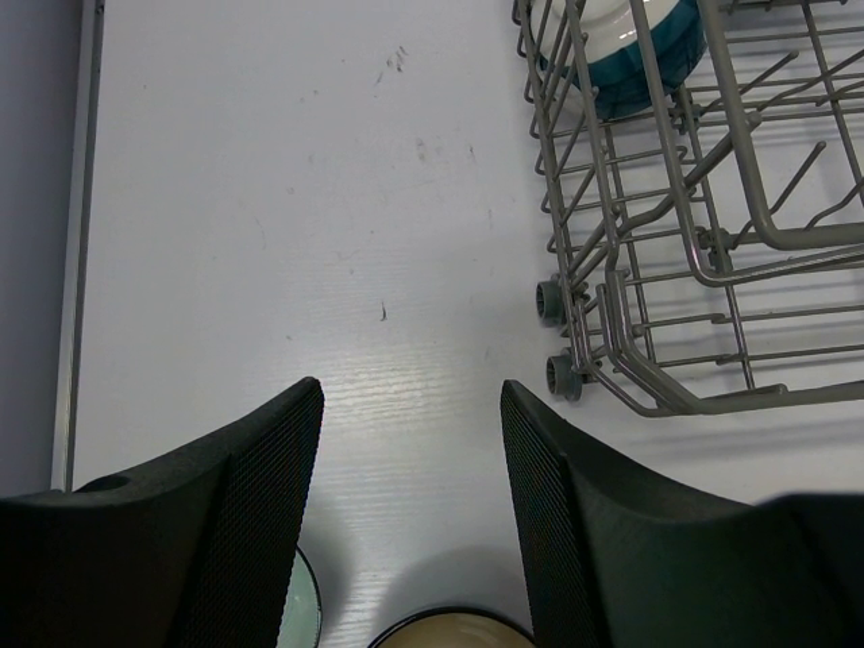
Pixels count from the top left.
Give me the range from the camera to the dish rack @ column 743, row 253. Answer in centimeters. No need to be exact. Answer: 39 centimetres
Lateral offset, tool tip to the dish rack @ column 743, row 253 in centimeters? No need to be exact. Answer: 23 centimetres right
